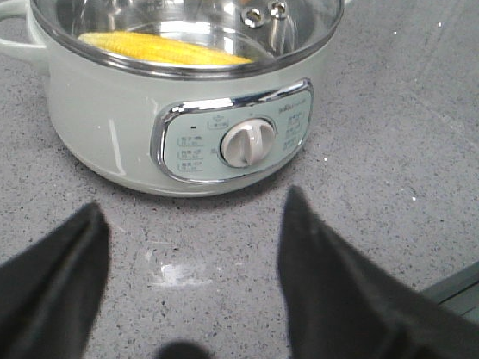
A gripper closing on the knob at (246, 145) needs an opening of about 3.8cm.
In the real scene, the yellow corn at (150, 47) and the lid at (223, 12) are separated by 11.9cm, point to point.
In the depth comparison of the knob at (246, 145) and the yellow corn, the closer one is the knob.
The pot sits 27.1cm from the camera.
The direct distance between the knob at (246, 145) and the pot at (164, 128) works out to 5.5cm.
